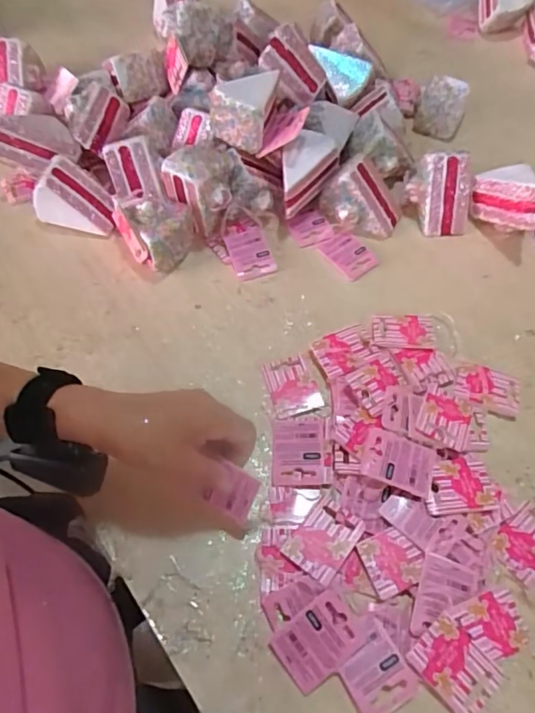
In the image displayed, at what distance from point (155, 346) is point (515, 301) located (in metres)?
0.393

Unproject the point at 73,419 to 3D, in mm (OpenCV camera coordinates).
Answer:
(-139, 45, 377)

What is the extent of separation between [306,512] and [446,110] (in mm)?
539

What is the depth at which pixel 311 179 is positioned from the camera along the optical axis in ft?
1.926

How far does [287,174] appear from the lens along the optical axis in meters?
0.576

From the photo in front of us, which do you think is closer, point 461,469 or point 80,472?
point 80,472

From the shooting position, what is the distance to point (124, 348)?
540 mm

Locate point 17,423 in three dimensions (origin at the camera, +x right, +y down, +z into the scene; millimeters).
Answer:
(-183, 49, 384)

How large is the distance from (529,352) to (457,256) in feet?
0.454

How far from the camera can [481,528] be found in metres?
0.439

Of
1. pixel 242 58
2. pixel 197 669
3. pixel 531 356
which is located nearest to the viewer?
pixel 197 669

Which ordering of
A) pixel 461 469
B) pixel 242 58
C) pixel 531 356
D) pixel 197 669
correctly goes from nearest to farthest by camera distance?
pixel 197 669
pixel 461 469
pixel 531 356
pixel 242 58

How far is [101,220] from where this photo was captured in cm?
61.2

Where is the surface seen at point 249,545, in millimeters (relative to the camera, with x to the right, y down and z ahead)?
(-15, 158, 438)

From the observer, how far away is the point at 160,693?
1.872ft

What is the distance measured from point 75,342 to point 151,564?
24.0 cm

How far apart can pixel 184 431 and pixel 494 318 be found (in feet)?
1.201

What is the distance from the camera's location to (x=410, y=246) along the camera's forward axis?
614mm

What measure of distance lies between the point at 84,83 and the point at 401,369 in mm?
525

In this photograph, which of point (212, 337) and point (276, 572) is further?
point (212, 337)

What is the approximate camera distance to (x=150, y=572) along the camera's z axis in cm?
43.2

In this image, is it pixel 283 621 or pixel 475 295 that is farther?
pixel 475 295

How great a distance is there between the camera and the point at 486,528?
17.32 inches
